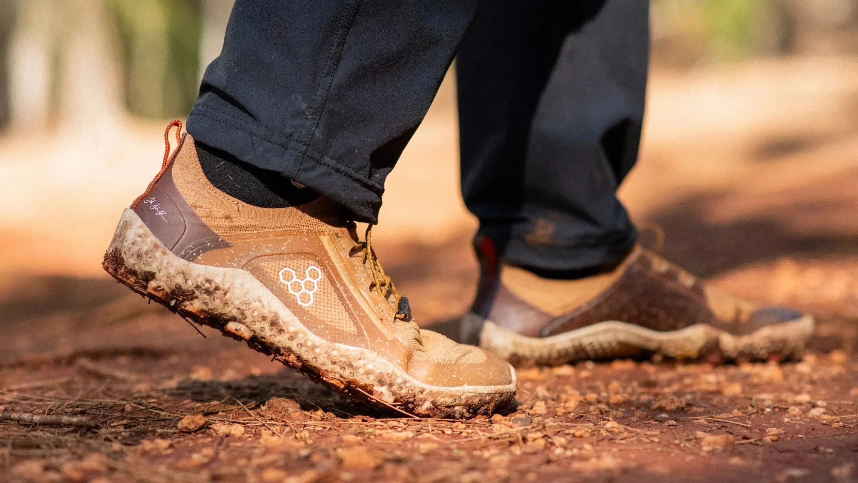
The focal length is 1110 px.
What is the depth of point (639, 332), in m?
0.982
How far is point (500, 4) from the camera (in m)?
0.953
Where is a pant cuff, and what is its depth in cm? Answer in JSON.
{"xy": [286, 160], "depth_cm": 68.2}
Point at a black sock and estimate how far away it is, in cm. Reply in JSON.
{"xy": [250, 181], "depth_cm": 71.3}
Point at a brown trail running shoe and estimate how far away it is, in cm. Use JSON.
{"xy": [296, 293], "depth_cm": 71.7}
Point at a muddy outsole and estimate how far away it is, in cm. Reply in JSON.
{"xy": [281, 329], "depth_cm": 70.6}
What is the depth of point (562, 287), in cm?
97.2
